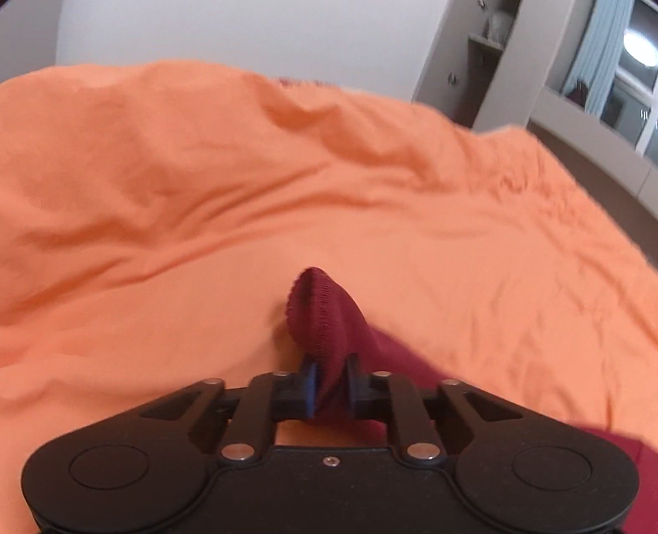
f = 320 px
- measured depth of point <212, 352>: 6.9 inches
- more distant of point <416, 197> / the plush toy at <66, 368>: not in frame
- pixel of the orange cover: <286, 183>
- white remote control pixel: not in this picture
